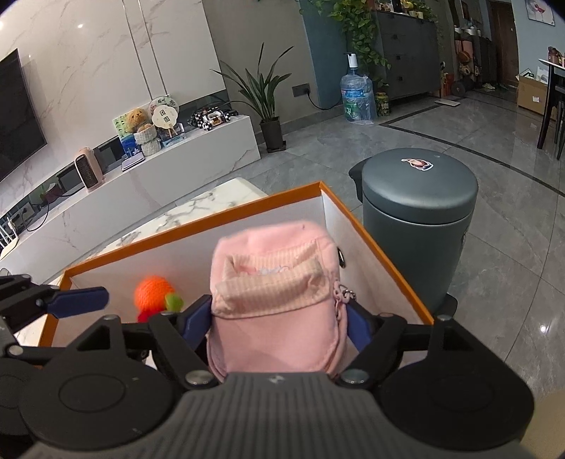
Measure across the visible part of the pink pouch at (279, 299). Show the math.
Actual size: about 6.2 cm
Edges: (211, 303), (343, 296)
Size in pixels = sqrt((343 - 211)^2 + (303 - 296)^2) = 132 px
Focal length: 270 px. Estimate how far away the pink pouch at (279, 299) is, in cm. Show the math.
Distance = focal length * actual size / size in pixels = 270 * 6.2 / 132 = 12.7 cm
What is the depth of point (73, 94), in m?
1.03
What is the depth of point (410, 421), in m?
0.04
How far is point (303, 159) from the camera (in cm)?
153.9
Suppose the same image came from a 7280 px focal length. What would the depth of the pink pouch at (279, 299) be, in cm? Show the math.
Distance = focal length * actual size / size in pixels = 7280 * 6.2 / 132 = 341.9 cm
